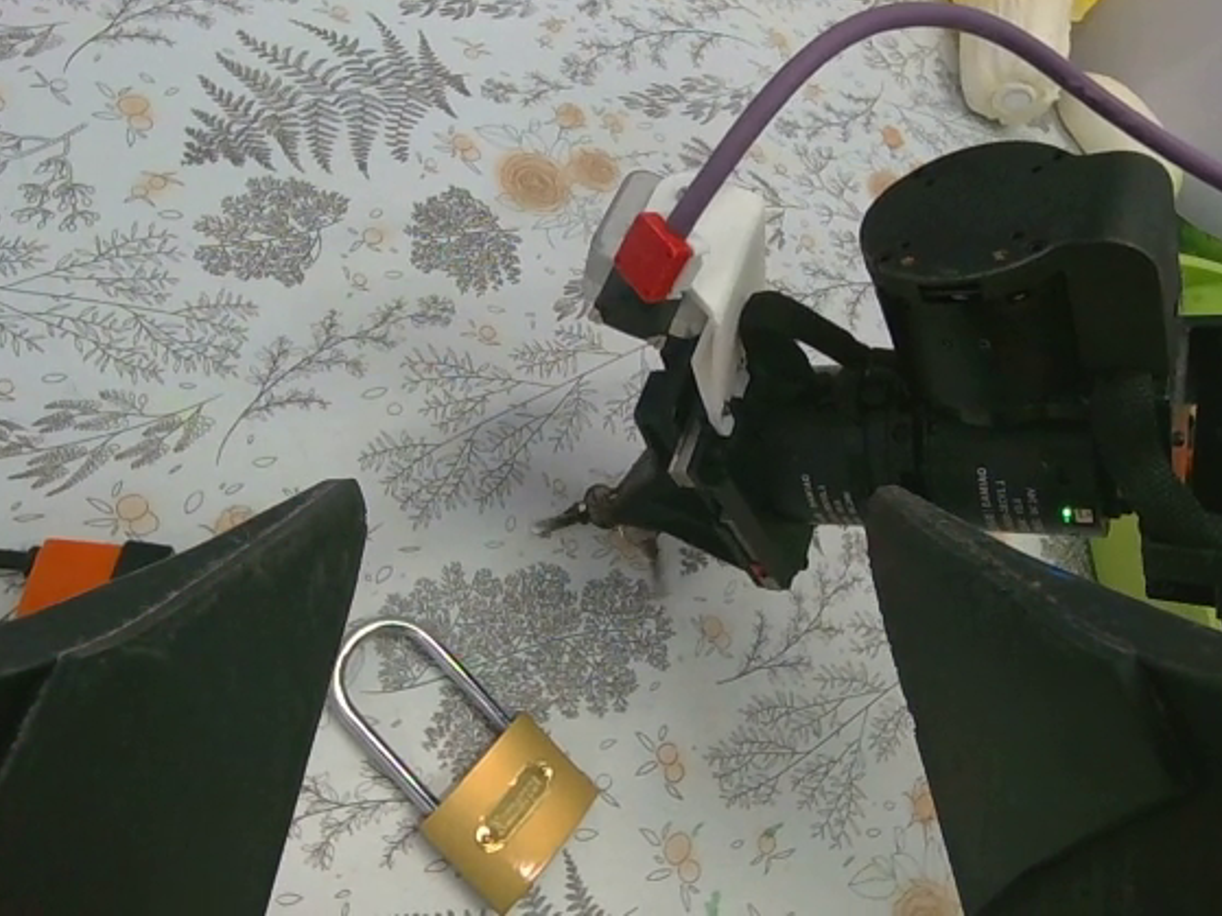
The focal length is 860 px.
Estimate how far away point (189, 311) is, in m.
0.365
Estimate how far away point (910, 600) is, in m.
0.127
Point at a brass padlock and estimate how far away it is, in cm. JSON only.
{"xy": [499, 827], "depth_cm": 31.5}
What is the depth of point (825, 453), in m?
0.279
